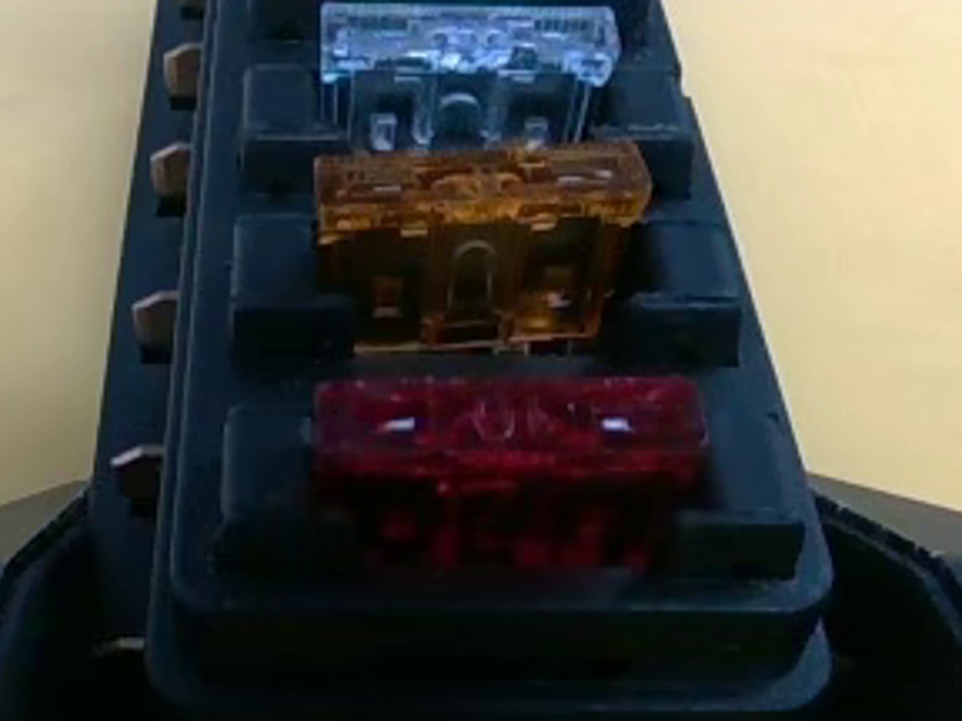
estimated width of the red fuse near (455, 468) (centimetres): 1.0
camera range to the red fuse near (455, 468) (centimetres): 6.7
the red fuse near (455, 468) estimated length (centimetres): 2.0
